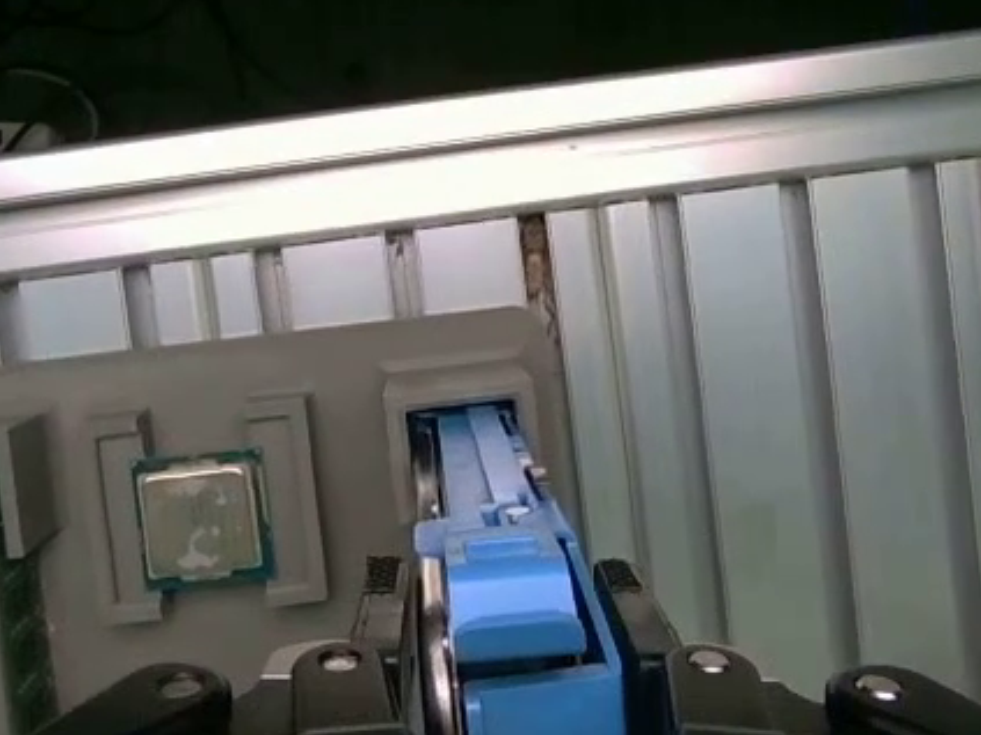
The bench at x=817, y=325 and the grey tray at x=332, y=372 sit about 0.147 m from each other.
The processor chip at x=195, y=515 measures 0.035 m across.
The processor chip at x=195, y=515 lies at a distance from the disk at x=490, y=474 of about 0.109 m.
